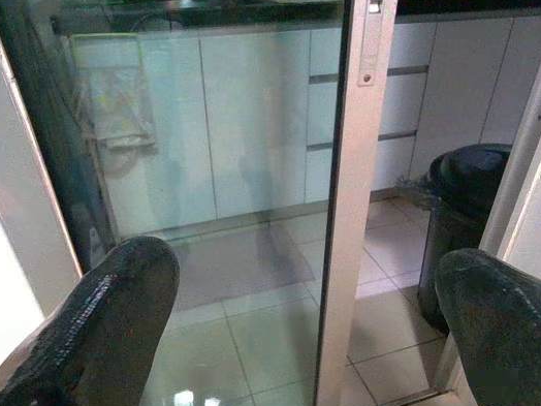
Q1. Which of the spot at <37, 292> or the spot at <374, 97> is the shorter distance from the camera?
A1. the spot at <37, 292>

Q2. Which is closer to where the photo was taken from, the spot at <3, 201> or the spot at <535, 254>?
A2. the spot at <3, 201>

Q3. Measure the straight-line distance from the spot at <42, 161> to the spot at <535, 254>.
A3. approx. 742 millimeters

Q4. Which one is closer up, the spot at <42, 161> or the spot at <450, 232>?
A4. the spot at <42, 161>

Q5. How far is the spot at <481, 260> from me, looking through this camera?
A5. approx. 88 millimeters

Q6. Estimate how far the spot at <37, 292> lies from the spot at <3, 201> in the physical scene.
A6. approx. 83 millimeters

